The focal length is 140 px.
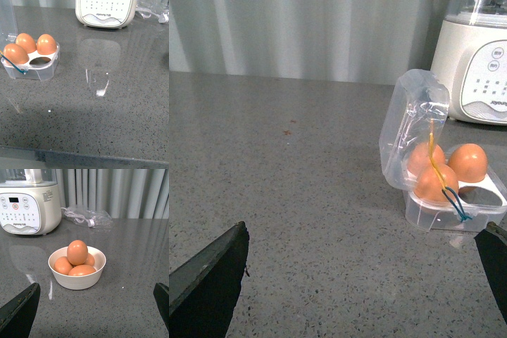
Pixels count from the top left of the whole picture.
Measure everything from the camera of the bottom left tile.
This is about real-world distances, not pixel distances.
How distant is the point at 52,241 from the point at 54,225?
0.074 m

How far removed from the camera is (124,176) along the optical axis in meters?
0.634

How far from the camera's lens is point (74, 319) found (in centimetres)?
22.4

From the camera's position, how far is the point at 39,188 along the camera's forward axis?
424 millimetres

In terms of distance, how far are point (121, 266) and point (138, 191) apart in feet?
1.554

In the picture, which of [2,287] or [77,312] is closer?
[77,312]

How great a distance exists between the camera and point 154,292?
10.2 cm

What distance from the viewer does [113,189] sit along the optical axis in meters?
0.667

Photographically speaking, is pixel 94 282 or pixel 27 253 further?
pixel 27 253

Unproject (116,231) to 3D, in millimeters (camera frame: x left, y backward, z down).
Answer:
(-128, -559, -89)

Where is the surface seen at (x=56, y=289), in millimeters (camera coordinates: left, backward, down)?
(56, -280, 73)

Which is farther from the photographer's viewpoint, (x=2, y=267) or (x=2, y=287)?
(x=2, y=267)

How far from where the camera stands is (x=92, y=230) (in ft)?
1.846

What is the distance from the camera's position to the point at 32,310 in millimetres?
87

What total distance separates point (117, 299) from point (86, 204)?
55.3 cm

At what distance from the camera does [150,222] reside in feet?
2.144

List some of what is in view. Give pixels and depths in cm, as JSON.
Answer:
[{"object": "round white bowl", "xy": [77, 279], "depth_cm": 24.9}]

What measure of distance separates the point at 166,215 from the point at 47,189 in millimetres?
592
